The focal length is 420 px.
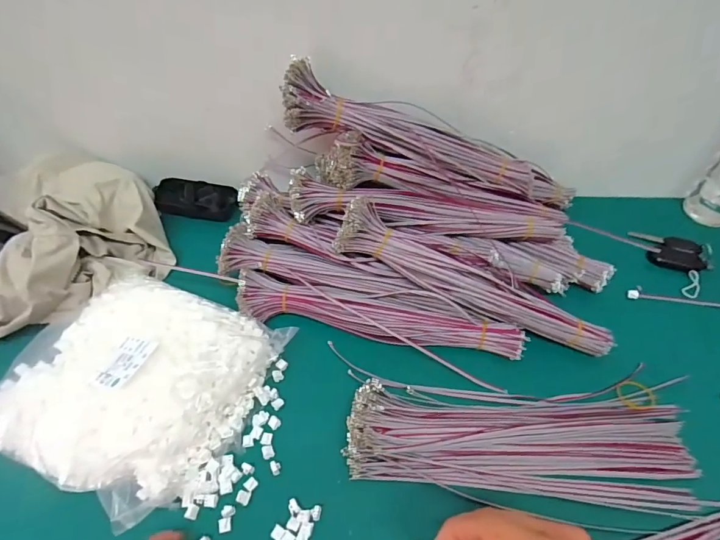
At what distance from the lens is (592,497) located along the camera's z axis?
348 millimetres

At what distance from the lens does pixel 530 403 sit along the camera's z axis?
392 mm

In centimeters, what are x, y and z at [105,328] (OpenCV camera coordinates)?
(-24.1, 5.5, 39.5)

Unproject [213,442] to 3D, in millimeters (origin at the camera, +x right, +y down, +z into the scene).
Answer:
(-125, 148, 357)

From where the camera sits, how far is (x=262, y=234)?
44.7 centimetres

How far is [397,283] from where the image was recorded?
429 mm

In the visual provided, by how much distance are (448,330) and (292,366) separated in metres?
0.162

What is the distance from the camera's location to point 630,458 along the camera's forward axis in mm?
367

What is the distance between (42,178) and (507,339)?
0.568m

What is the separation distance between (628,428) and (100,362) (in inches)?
18.80

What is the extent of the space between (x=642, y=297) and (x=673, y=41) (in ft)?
0.904

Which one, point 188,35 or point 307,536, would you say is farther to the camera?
point 188,35

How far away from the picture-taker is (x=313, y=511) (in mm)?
334

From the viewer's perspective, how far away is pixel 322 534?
32.8 centimetres

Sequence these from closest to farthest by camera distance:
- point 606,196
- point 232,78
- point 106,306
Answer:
point 106,306 → point 606,196 → point 232,78

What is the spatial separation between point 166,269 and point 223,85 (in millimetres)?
300

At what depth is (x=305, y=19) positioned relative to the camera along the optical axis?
62.8 cm

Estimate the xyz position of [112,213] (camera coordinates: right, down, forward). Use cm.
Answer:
(-28.8, -6.6, 48.4)

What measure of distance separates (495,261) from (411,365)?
138 millimetres

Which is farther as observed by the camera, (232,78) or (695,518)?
(232,78)

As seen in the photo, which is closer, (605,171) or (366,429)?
(366,429)

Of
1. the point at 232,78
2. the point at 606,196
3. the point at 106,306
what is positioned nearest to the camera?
the point at 106,306

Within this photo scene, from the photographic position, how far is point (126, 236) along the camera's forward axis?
48.0cm
